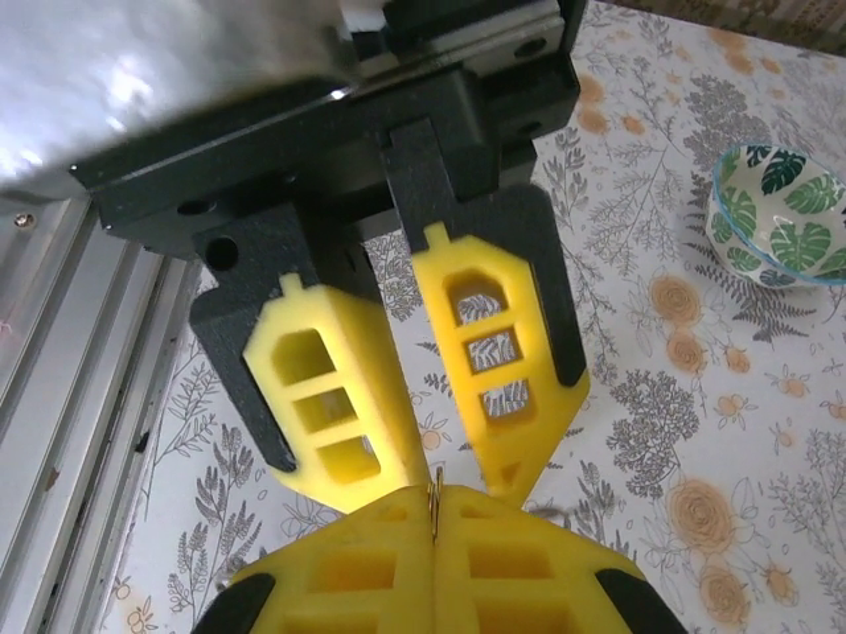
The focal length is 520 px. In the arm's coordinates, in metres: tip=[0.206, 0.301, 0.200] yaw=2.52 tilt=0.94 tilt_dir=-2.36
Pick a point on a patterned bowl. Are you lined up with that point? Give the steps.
Patterned bowl: at (780, 218)
Where the gripper would land, going straight down: (350, 561)
Offset right in the picture ≈ 0.323 m
Offset up in the picture ≈ 0.240 m
Picture right, in the arm's axes = (cos(yaw), sin(yaw)) = (cos(2.52), sin(2.52)) = (-0.813, 0.582)
Picture up, in the arm's axes = (-sin(yaw), cos(yaw)) = (-0.582, -0.813)
Move = offset right * picture right + offset up * picture up = 0.323 * (-0.813, 0.582) + 0.240 * (-0.582, -0.813) = (-0.402, -0.007) m
New position = tip + move = (0.206, 0.301) + (-0.402, -0.007) = (-0.196, 0.294) m
Distance to move = sqrt((-0.402)^2 + (-0.007)^2) = 0.402 m
Lined up (within 0.02 m)? 0.402 >= 0.02, so no
